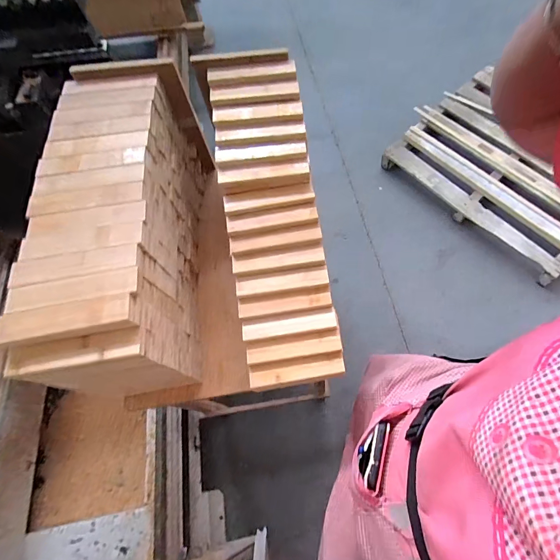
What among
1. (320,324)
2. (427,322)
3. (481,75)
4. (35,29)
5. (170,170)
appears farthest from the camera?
(481,75)

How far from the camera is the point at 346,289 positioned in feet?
4.874

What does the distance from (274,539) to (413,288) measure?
107.3cm

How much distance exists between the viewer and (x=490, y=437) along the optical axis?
21.3 centimetres

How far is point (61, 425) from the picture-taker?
1.369 meters

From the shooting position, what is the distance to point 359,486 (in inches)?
16.81

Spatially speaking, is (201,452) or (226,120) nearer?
(226,120)

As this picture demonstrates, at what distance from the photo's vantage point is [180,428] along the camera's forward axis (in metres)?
1.119

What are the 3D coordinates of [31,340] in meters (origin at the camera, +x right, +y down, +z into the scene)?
(-0.330, 0.079, 0.529)

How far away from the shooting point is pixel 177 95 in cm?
77.7

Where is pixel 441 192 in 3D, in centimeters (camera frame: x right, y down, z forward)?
(77.9, -42.4, 154.8)

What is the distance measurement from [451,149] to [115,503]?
199.1cm

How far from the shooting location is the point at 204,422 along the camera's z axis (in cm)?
123.6

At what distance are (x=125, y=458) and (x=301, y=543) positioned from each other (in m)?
0.684

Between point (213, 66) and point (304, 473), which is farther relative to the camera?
point (304, 473)

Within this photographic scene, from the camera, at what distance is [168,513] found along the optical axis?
104.0 centimetres

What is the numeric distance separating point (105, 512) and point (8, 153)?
116.0 centimetres

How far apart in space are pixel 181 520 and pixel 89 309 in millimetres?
813

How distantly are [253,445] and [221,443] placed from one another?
116 millimetres

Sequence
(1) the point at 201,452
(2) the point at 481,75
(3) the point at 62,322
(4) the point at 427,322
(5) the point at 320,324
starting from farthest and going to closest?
(2) the point at 481,75, (4) the point at 427,322, (1) the point at 201,452, (5) the point at 320,324, (3) the point at 62,322

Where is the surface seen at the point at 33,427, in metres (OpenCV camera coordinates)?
(-0.811, 0.493, 1.317)

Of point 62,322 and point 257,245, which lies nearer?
point 62,322

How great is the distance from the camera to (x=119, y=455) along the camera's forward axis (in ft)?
4.434
